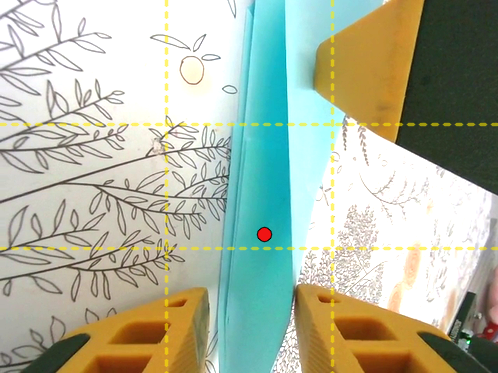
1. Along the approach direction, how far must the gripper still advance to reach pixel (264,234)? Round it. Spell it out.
Two centimetres
